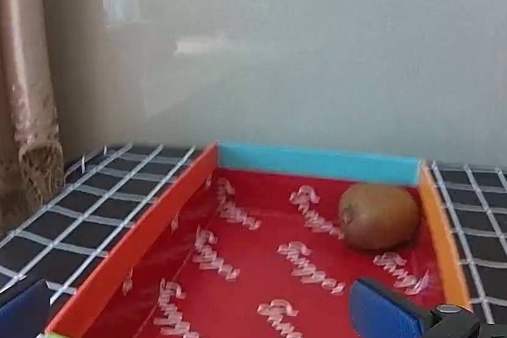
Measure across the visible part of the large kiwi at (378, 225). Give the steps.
Real span ~ 4.8 cm
Endpoints: (377, 252), (381, 183)
Span in pixels = sqrt((381 - 377)**2 + (252 - 183)**2) = 69 px
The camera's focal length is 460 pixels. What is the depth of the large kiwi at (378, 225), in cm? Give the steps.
Depth = focal length * real span / span in pixels = 460 * 4.8 / 69 = 32.0 cm
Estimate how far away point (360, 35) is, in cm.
48.5
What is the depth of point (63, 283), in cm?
29.3
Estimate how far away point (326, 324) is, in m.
0.245
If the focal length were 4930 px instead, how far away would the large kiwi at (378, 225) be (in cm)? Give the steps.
Depth = focal length * real span / span in pixels = 4930 * 4.8 / 69 = 343.0 cm
